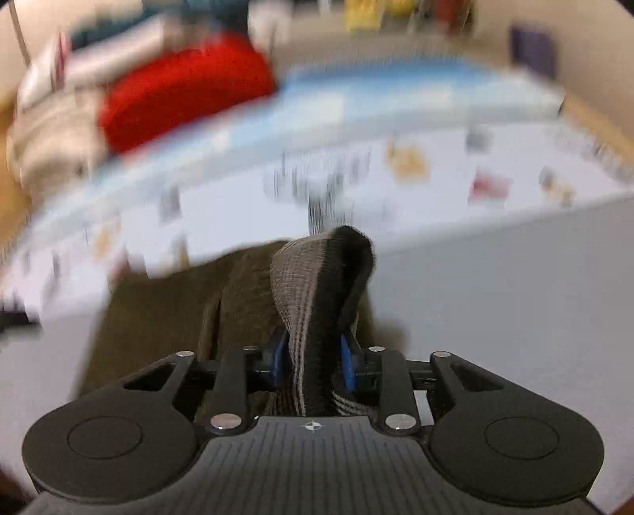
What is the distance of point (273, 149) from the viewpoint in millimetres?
561

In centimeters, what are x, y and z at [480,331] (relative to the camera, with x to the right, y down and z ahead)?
(15.3, 6.0, 23.6)

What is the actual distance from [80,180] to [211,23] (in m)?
0.71

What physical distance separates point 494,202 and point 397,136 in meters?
0.24

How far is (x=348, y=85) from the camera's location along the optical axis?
2.342 ft

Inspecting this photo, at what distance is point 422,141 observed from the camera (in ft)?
1.55

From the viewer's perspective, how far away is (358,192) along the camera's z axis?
1.346ft

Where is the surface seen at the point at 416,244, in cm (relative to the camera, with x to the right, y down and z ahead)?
(11.8, -2.6, 32.5)

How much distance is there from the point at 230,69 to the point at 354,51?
66.8 centimetres

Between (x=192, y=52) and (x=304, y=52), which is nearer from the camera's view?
(x=192, y=52)

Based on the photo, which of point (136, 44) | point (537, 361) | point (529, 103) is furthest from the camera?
point (136, 44)

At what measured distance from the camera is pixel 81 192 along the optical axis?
0.73 meters

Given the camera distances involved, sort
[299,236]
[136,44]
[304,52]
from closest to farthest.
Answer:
1. [299,236]
2. [136,44]
3. [304,52]

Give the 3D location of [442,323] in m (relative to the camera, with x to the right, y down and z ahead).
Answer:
(0.119, 0.053, 0.253)

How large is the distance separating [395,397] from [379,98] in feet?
2.38

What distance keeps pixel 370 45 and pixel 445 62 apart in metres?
0.35

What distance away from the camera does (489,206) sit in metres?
0.34

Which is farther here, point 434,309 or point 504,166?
point 504,166

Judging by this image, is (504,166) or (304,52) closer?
(504,166)

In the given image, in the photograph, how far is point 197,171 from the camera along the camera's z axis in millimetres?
580

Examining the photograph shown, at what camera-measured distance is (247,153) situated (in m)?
0.57

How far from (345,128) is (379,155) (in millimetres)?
135

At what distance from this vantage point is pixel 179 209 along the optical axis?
1.622 feet
